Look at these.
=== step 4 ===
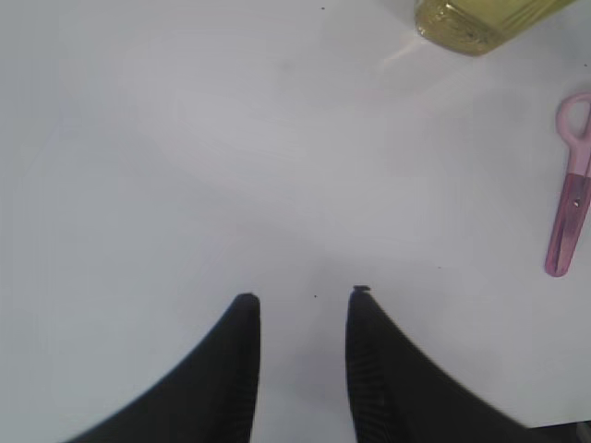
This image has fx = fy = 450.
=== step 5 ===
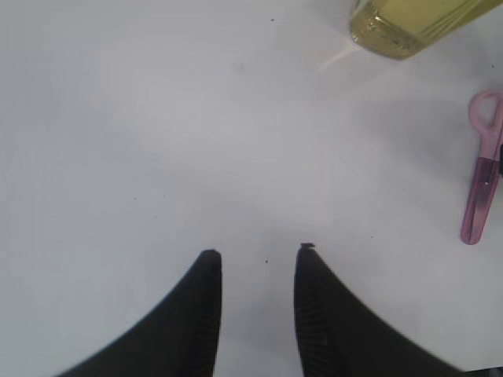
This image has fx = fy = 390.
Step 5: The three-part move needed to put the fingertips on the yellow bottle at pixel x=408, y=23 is 10.0 cm to the right, 7.4 cm up and 17.7 cm forward.
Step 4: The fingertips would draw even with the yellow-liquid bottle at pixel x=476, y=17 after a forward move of 18.4 cm.
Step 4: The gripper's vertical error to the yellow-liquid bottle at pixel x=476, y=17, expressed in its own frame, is 8.0 cm up.
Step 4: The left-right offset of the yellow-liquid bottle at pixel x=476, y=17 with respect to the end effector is 10.0 cm to the right.
